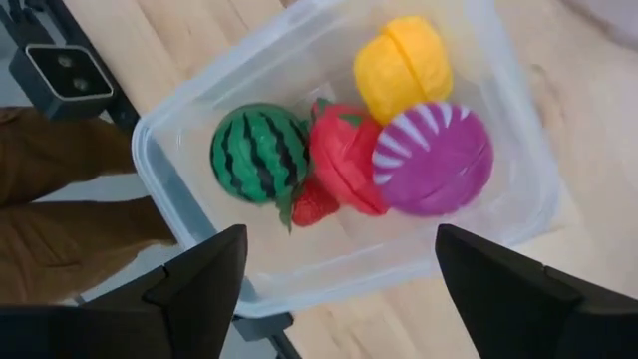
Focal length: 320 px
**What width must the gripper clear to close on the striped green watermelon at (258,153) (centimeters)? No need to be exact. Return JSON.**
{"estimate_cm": 6}

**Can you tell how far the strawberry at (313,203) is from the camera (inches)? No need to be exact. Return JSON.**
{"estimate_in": 8}

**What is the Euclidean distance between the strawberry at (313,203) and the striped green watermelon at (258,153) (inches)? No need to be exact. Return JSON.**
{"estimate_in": 2}

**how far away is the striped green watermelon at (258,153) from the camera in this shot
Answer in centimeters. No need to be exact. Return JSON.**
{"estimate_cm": 18}

